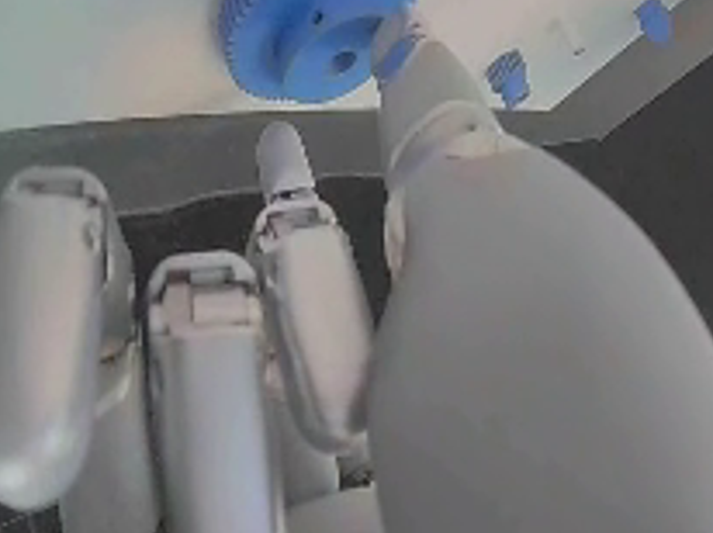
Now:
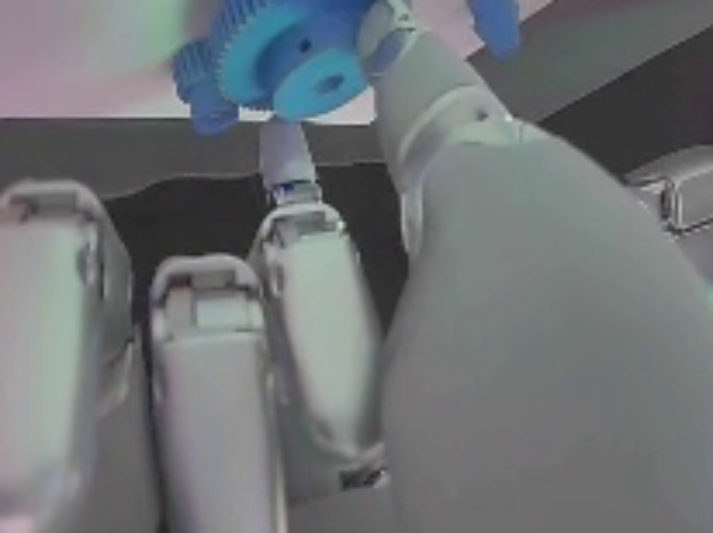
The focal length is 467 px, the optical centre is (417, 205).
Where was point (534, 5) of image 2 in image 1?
out of view
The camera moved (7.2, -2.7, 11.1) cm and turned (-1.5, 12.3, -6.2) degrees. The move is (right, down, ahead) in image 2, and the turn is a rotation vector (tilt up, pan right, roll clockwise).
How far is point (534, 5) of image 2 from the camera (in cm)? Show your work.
In image 1: out of view, so can't triangulate
Estimated depth ≈ 23.7 cm
